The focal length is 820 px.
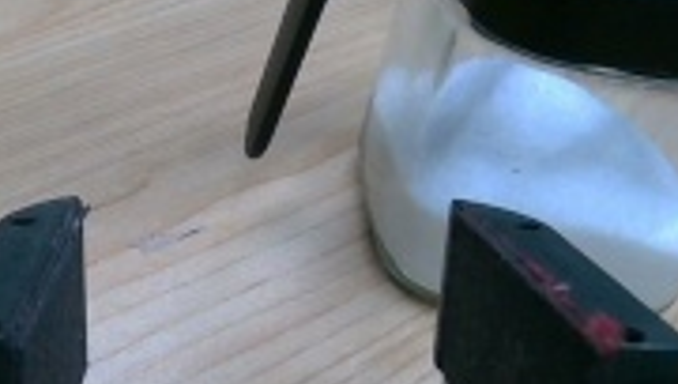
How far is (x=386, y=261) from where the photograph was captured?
19.6cm

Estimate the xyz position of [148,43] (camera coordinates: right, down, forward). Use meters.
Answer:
(-0.061, -0.048, 0.257)

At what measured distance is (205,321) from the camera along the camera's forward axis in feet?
0.571

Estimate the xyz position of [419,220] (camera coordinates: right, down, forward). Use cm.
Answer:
(1.7, 0.6, 18.5)

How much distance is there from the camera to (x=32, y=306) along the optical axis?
0.240ft

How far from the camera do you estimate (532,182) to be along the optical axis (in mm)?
180

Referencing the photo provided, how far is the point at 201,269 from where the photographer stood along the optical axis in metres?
0.186

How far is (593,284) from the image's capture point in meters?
0.085

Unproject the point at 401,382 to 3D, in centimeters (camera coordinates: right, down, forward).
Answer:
(1.2, 4.0, 17.5)

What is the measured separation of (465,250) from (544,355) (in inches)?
0.78

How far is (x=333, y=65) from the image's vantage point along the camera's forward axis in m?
0.271

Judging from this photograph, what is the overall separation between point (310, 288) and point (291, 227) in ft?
0.067

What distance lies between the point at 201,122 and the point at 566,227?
0.336ft

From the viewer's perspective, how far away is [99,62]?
0.794 feet

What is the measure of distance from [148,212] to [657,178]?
111 millimetres

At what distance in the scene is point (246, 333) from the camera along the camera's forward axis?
0.572ft

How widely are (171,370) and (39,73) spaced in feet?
0.371
